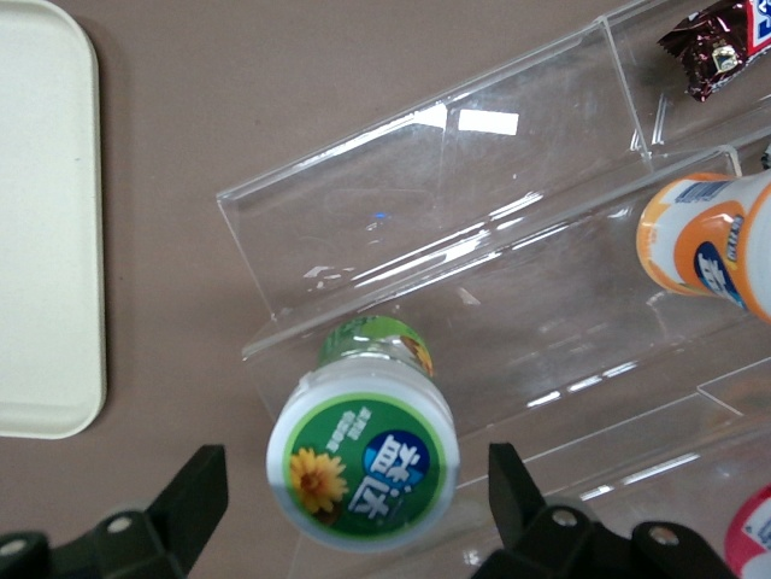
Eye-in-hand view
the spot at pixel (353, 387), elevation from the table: 17 cm
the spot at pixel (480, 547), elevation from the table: 13 cm
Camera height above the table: 29 cm
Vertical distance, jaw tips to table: 14 cm
